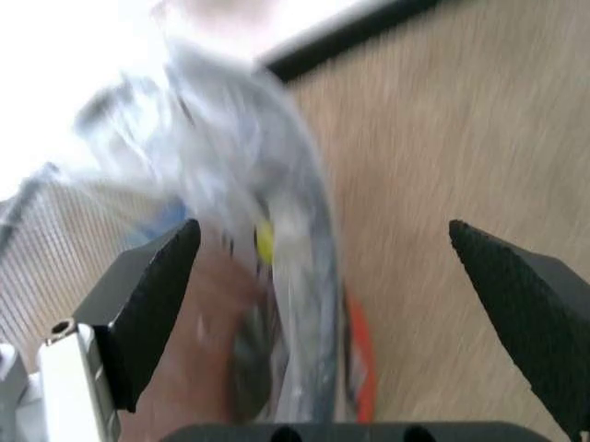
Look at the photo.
Could you estimate how far the spot at pixel x=456, y=184 is from the camera?
a: 12.9 cm
b: 7.8 cm
c: 21.2 cm
d: 34.8 cm
Answer: d: 34.8 cm
Work out how far the spot at pixel x=564, y=54 is from the camera's viewpoint.
a: 49.2 cm
b: 33.5 cm
Answer: b: 33.5 cm
Depth of the spot at pixel x=576, y=262 from the viewer?
a: 28.5 cm
b: 13.3 cm
Answer: a: 28.5 cm
What's the distance to the spot at pixel x=566, y=188 from the camera position?
a: 54.3 cm
b: 96.9 cm
c: 30.4 cm
Answer: c: 30.4 cm
Does the spot at pixel x=397, y=363 appear closer to the camera than the spot at pixel x=348, y=34 in this picture?
a: No
b: Yes
Answer: b: Yes
What's the z-distance of the spot at pixel x=348, y=118 from the camera?
a: 43.1 cm
b: 64.2 cm
Answer: a: 43.1 cm
I want to know how far the spot at pixel x=397, y=363 is from the spot at pixel x=348, y=34.
a: 20.7 cm
b: 34.1 cm
Answer: b: 34.1 cm
